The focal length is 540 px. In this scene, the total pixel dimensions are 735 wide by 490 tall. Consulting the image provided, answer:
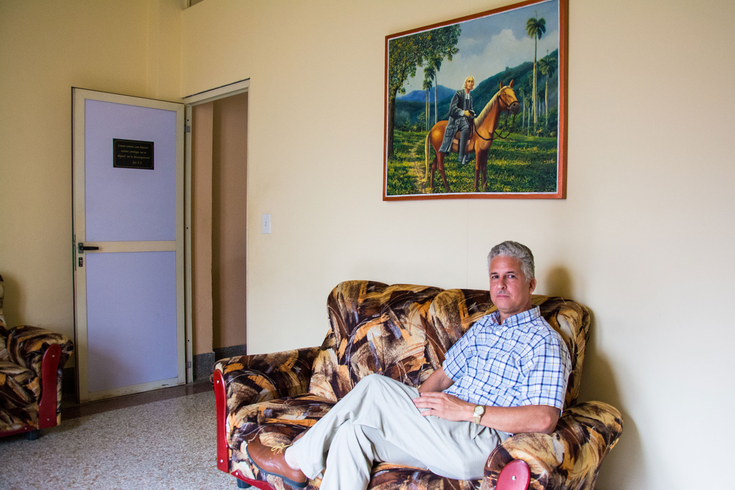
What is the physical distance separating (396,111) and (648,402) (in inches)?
68.4

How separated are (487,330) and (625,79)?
1.10 meters

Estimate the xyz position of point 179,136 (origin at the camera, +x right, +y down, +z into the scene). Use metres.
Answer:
(-1.44, -0.83, 4.14)

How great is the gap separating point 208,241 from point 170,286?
0.49 metres

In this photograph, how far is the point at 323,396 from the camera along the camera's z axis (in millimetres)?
2479

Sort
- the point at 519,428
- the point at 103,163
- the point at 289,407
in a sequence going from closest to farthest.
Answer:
the point at 519,428, the point at 289,407, the point at 103,163

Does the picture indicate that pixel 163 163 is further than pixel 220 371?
Yes

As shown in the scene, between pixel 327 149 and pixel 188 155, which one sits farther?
pixel 188 155

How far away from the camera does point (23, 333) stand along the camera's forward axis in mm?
3166

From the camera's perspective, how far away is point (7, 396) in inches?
113

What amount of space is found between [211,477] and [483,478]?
1.58 m

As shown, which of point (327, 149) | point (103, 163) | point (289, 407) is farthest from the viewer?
point (103, 163)

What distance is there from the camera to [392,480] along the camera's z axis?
1688 millimetres

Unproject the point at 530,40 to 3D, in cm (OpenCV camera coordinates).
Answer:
(69, -87, 230)

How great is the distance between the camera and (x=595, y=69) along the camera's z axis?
2139mm

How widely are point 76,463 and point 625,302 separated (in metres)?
2.67

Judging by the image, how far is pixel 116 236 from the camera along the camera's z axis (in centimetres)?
387

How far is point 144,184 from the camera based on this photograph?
398 cm

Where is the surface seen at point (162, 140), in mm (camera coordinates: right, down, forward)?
(-1540, -788, 4059)

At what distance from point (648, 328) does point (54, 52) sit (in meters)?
4.07

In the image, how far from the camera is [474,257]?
8.20 feet

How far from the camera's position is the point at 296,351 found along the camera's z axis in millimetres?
2668
